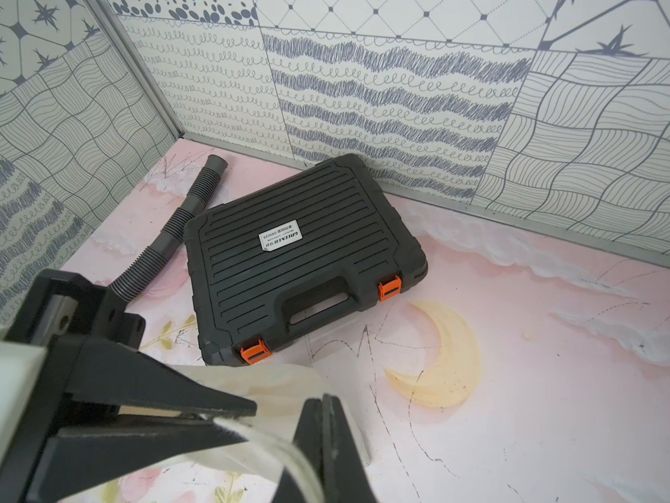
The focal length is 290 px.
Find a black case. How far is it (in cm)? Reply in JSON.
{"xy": [311, 275], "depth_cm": 44.7}
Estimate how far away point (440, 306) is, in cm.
47.5
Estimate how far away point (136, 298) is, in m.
0.567
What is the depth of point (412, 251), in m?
0.443
